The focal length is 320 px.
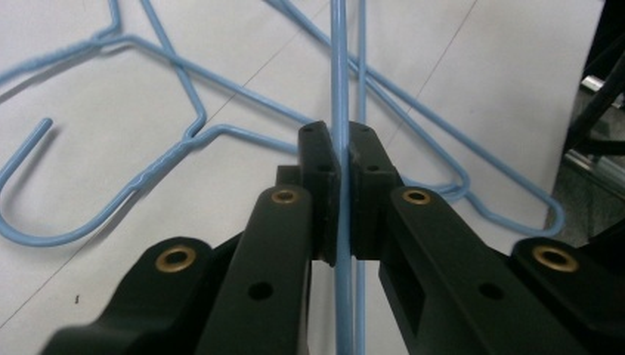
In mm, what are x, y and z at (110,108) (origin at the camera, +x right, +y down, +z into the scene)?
(-108, -37, 169)

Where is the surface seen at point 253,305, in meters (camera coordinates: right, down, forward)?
(-0.009, 0.020, 0.051)

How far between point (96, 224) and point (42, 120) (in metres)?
0.061

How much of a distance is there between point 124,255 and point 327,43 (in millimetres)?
175

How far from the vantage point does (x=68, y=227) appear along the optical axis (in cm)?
14.3

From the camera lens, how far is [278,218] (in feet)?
0.240

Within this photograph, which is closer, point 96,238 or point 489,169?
point 96,238

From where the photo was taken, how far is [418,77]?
8.92 inches

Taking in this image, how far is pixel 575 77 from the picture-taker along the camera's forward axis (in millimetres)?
262

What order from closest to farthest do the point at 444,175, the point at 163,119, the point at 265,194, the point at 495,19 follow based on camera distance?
the point at 265,194
the point at 163,119
the point at 444,175
the point at 495,19

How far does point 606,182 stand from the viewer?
45.08 inches

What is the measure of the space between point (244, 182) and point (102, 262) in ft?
0.238

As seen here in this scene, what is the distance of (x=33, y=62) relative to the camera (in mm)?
166

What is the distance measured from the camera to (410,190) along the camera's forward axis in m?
0.083

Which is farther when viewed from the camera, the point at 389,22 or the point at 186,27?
the point at 389,22

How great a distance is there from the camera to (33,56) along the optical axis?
172 millimetres

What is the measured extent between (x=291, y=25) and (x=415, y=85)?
0.313 ft

